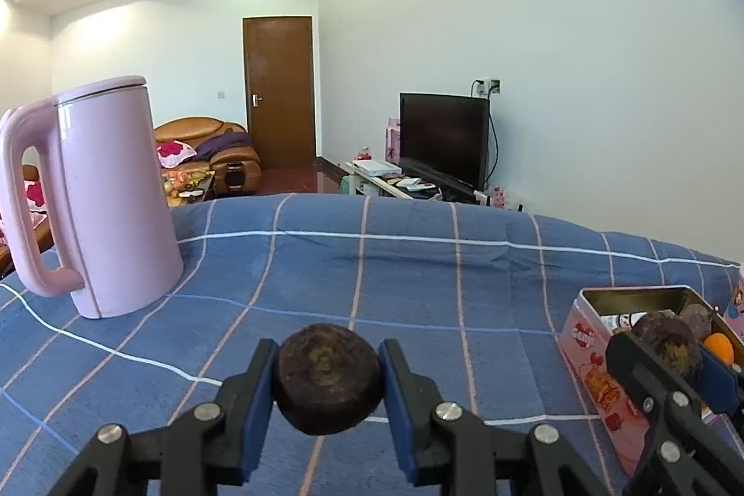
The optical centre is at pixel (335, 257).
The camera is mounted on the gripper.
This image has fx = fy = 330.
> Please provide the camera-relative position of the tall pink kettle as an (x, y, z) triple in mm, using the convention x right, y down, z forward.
(-199, -47, 229)
